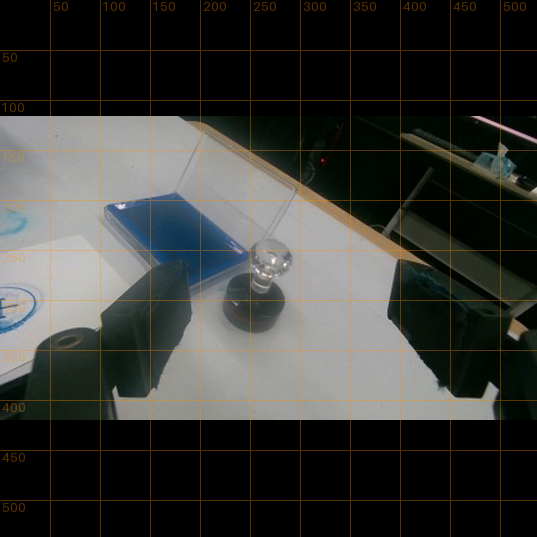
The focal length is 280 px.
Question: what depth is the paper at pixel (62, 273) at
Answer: 22.2 centimeters

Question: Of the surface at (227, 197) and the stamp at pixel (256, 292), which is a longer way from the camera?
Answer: The surface at (227, 197)

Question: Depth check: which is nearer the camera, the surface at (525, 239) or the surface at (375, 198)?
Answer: The surface at (525, 239)

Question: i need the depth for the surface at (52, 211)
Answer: 27.1 centimeters

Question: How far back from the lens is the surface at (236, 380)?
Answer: 20.1 centimeters

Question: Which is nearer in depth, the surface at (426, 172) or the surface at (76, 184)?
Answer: The surface at (76, 184)

